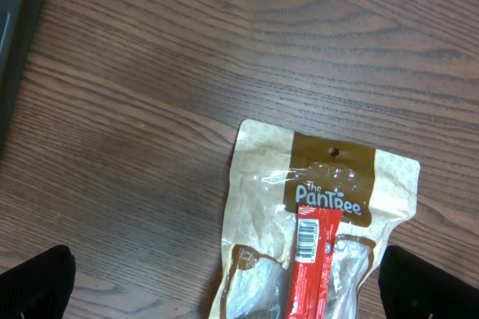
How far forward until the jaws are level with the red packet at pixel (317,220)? 10.1 centimetres
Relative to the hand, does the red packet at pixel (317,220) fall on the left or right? right
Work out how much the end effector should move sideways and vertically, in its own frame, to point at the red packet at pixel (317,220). right: 7.1 centimetres; down: 6.1 centimetres
